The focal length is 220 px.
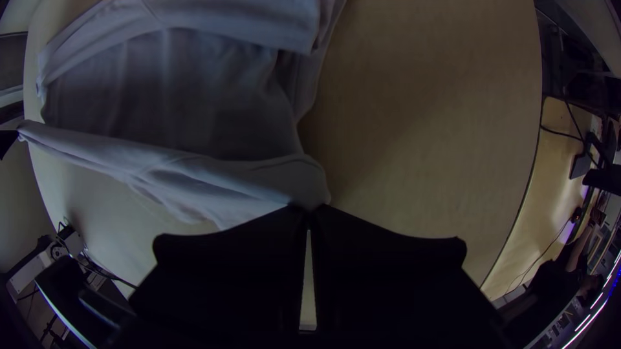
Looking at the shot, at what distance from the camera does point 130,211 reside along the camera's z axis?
236 millimetres

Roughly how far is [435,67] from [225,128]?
7.69 inches

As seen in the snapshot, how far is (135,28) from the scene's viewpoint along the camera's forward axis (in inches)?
5.55

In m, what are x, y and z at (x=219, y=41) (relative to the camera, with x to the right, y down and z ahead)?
(-0.073, -0.086, 0.155)

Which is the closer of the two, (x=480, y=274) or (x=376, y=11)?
(x=376, y=11)

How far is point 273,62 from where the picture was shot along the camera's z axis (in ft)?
0.51

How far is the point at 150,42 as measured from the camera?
15.2cm

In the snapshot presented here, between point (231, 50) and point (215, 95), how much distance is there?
0.127 ft

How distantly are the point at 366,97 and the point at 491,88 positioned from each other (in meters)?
0.15

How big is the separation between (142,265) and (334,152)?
394 millimetres

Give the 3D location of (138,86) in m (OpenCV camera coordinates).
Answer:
(-0.169, -0.061, 0.166)

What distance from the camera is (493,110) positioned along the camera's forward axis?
18.2 centimetres

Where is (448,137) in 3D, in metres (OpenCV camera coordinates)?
(0.141, -0.010, 0.194)

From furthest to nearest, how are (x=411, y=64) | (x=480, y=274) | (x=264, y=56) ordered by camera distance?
(x=480, y=274), (x=411, y=64), (x=264, y=56)

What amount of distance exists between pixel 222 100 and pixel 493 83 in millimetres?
273

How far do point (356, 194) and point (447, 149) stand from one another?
10.6 cm

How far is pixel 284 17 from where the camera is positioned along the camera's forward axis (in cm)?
13.8

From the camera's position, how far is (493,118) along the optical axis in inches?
7.28

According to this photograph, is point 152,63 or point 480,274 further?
point 480,274

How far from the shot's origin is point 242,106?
6.46 inches

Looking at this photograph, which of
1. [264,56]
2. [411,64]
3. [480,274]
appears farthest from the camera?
[480,274]

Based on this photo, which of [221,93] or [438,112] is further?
[438,112]

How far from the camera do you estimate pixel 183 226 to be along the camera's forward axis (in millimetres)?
216
